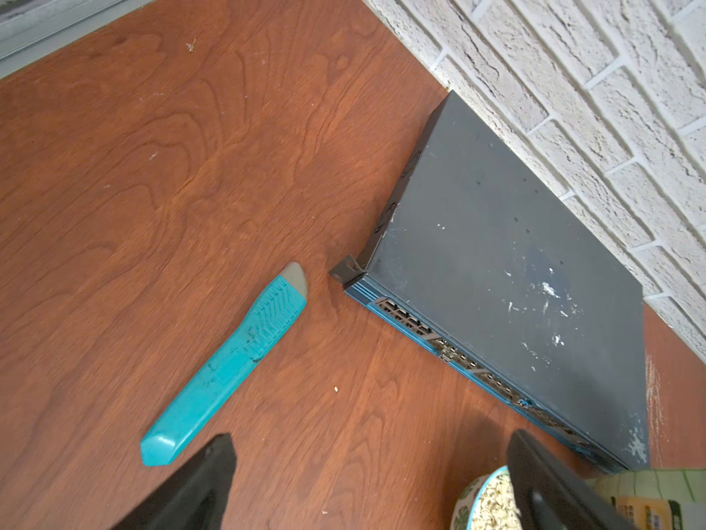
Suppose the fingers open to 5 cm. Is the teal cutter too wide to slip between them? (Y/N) N
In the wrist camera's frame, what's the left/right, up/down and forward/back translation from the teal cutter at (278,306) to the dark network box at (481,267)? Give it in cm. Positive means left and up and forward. (-19.4, 3.0, 8.1)
